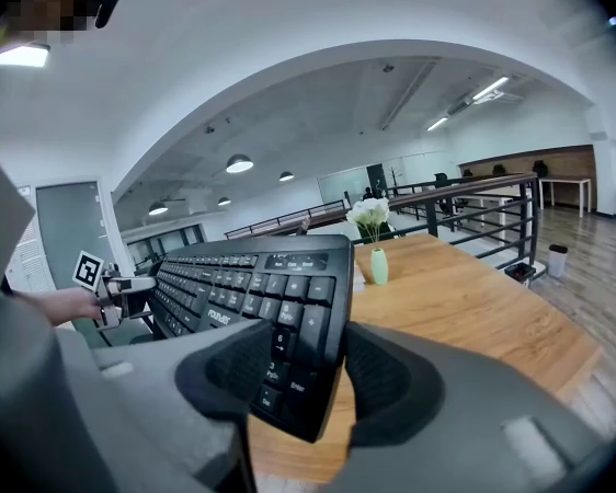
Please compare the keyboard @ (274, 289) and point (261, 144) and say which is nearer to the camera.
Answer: The keyboard @ (274, 289)
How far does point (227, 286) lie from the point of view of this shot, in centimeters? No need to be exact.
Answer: Approx. 13 cm
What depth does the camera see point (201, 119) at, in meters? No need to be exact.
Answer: Approx. 1.14 m
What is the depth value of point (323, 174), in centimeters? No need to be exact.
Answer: Approx. 587 cm
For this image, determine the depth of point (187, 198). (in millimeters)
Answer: Approx. 4745 mm
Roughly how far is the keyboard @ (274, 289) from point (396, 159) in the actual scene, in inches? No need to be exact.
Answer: Approx. 279 in
